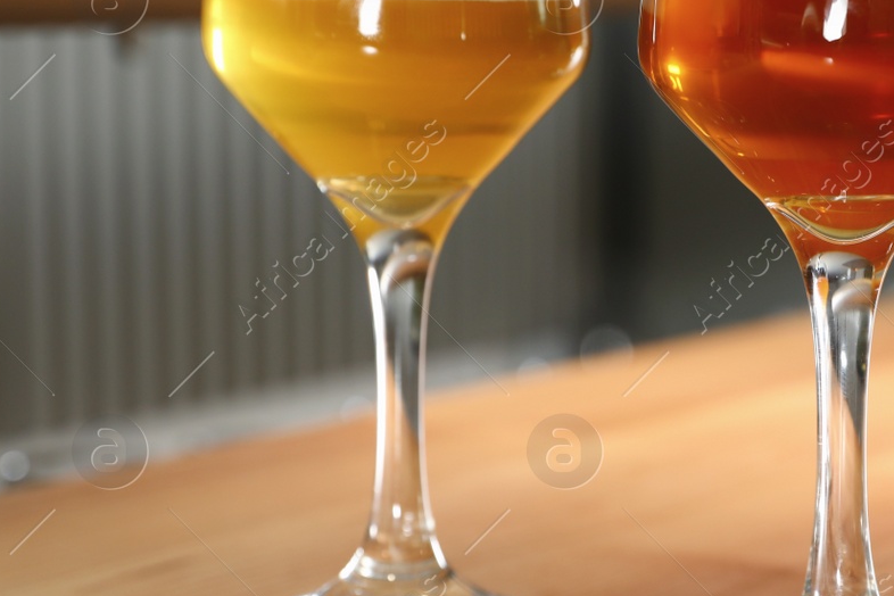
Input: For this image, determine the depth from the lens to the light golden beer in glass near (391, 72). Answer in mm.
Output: Somewhere near 609 millimeters.
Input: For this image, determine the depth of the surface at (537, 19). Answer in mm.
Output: Somewhere near 616 millimeters.
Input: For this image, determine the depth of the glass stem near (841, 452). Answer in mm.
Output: Somewhere near 576 millimeters.
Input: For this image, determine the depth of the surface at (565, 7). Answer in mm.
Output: Somewhere near 621 millimeters.
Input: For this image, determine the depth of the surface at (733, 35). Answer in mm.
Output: Somewhere near 559 millimeters.
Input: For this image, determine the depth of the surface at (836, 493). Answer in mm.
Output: Somewhere near 577 millimeters.
